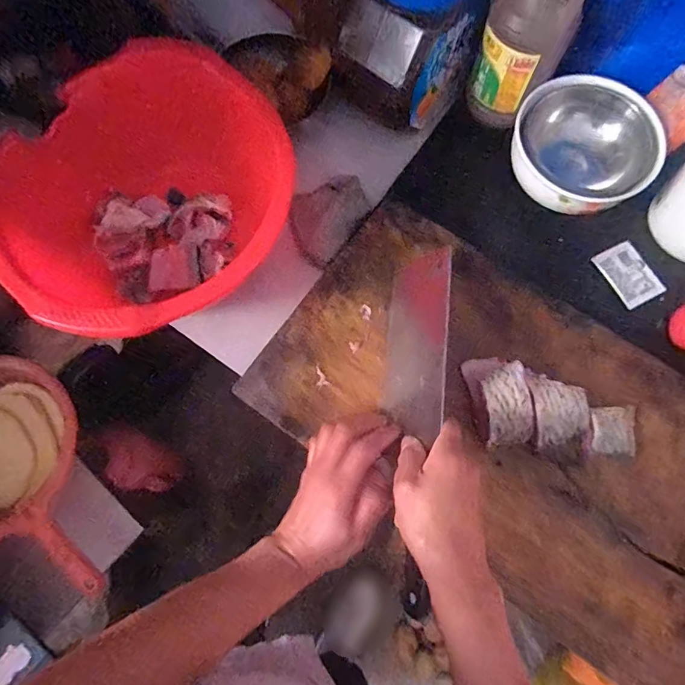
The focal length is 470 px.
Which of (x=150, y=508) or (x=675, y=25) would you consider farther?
(x=150, y=508)

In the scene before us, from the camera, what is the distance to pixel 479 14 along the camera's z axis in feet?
1.59

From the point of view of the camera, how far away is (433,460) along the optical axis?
350mm

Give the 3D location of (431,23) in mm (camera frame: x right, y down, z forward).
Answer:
(85, -305, 445)

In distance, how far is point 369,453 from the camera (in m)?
0.38

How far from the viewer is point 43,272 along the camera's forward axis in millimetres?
458

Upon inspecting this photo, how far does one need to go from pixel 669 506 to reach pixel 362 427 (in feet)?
0.94

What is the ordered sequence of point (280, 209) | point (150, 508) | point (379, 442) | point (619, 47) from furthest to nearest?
1. point (150, 508)
2. point (619, 47)
3. point (280, 209)
4. point (379, 442)

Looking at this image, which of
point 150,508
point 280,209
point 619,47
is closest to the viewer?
point 280,209

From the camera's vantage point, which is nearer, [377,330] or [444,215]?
[377,330]

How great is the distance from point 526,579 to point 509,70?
49.3cm

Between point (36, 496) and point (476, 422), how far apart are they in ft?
1.72

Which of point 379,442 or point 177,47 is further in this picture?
point 177,47

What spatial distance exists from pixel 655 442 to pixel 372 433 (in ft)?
0.89

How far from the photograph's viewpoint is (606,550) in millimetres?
412

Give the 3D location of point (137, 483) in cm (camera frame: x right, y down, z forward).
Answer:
(-41.3, 28.4, 93.9)

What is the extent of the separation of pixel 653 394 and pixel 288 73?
0.52m

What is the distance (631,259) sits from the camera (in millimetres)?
514

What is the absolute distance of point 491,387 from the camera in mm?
409

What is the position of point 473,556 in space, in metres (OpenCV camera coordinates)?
(0.089, 0.146, 0.318)

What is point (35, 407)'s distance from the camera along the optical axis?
2.020 feet

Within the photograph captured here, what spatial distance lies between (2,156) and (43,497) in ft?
1.26

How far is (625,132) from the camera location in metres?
0.49
